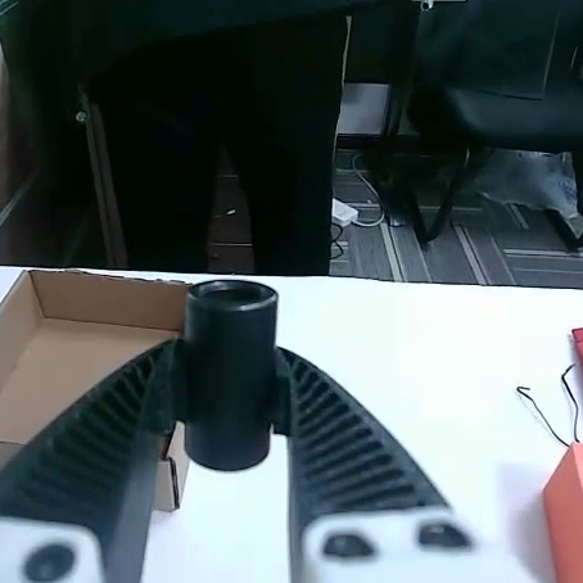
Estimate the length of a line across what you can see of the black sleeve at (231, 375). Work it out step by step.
Actual span ~ 2.1 cm
Endpoints: (182, 373), (277, 378)
Span in the image = sqrt((277 - 182)**2 + (378 - 373)**2) = 95 px
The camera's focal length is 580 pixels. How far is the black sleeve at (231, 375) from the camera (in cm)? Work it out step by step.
Distance = focal length * actual span / span in the image = 580 * 2.1 / 95 = 12.8 cm
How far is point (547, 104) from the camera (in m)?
1.462
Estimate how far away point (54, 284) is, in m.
0.444
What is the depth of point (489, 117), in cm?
140.5
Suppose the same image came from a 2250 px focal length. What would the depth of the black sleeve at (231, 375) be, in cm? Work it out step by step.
Distance = focal length * actual span / span in the image = 2250 * 2.1 / 95 = 49.7 cm
